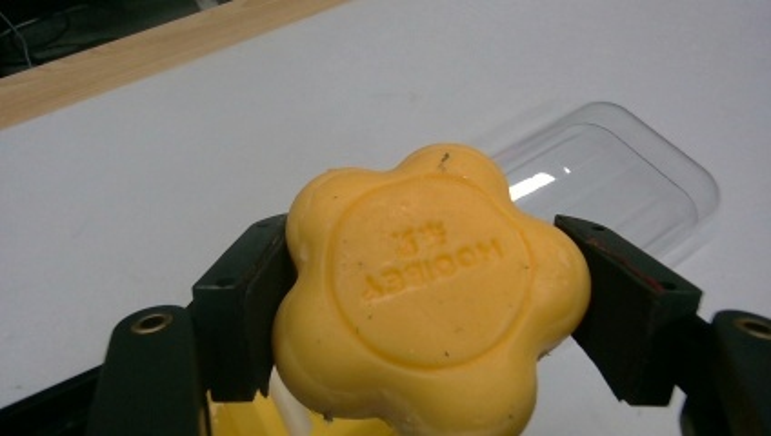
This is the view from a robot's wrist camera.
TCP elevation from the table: 9 cm
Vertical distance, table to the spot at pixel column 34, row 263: 0 cm
